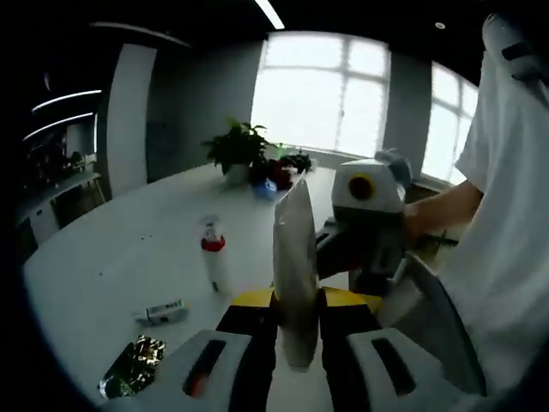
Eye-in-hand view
Of the surface at (184, 127) and the surface at (405, 117), the more distant from the viewpoint is the surface at (184, 127).
The camera sees the surface at (335, 106) at a depth of one hundred ninety-one centimetres.
Comparing the surface at (348, 114) and the surface at (307, 313), the more distant object is the surface at (348, 114).
Measured in 3D, the distance from the surface at (405, 117) to the surface at (307, 313) is two hundred thirty-eight centimetres.
From the viewpoint of this photo, the surface at (342, 136) is two hundred four centimetres away.
The depth of the surface at (203, 111) is two hundred twelve centimetres.
